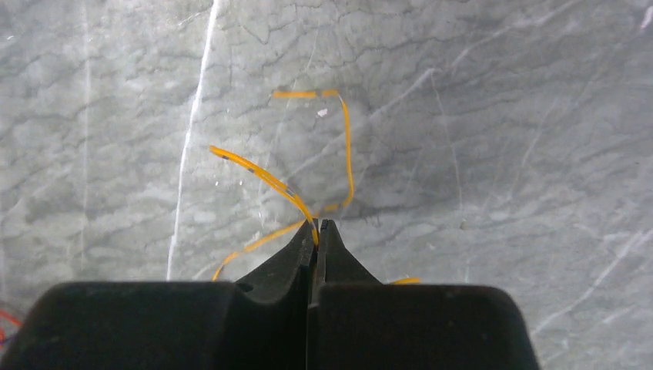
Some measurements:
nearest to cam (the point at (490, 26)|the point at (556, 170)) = The point at (490, 26).
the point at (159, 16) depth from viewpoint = 4.6 in.
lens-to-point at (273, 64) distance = 5.0 in.
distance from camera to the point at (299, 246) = 4.2 in.
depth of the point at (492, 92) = 5.4 in.
